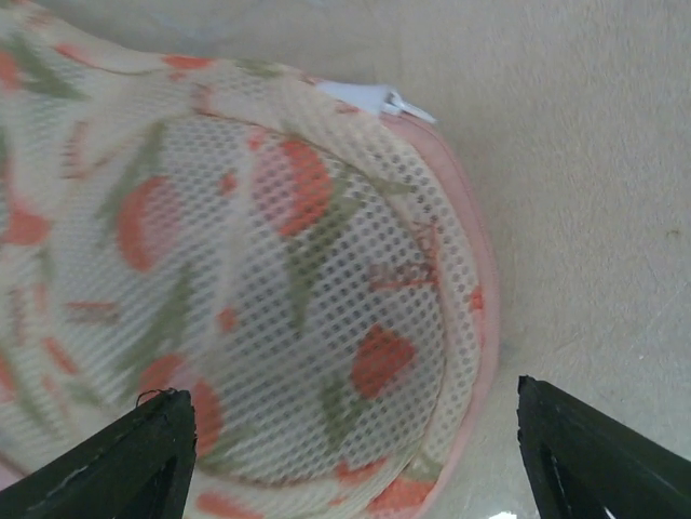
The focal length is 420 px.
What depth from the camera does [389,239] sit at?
4.70 inches

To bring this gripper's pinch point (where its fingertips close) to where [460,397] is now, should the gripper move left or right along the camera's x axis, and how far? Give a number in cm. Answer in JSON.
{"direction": "right", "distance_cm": 3.2}

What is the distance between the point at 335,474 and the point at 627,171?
128mm

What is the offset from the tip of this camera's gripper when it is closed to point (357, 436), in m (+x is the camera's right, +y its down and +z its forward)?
(0.002, 0.017, 0.026)

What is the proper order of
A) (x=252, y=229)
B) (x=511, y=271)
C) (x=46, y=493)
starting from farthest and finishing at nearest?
1. (x=511, y=271)
2. (x=252, y=229)
3. (x=46, y=493)

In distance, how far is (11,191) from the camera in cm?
14.2

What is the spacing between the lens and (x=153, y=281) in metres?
0.119

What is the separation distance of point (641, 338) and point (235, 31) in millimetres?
181

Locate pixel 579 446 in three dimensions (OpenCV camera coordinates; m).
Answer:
(0.038, 0.030, 0.068)

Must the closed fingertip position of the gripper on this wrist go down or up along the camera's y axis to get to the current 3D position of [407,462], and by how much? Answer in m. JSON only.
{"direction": "down", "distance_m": 0.028}

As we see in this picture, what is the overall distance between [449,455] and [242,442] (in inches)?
2.55

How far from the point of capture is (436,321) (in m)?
0.123

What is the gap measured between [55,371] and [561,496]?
0.473 ft

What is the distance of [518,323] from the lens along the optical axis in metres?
0.138

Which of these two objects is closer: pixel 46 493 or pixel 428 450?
pixel 46 493

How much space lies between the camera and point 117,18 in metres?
0.182

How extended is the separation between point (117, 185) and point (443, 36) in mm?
118

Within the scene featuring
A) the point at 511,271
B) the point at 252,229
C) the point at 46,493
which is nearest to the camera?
the point at 46,493

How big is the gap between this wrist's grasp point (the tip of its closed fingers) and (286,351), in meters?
0.028

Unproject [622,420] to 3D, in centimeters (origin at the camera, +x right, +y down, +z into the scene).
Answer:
(8.6, 5.0, 13.0)

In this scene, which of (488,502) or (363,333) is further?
(488,502)

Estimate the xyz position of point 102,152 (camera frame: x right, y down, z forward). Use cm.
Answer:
(-7.8, -3.4, 13.4)

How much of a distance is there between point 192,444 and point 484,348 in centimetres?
8.2

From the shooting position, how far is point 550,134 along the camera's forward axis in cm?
13.6

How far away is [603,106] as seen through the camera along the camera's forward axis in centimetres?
13.2

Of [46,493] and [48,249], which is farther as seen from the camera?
[48,249]

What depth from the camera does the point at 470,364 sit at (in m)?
0.123
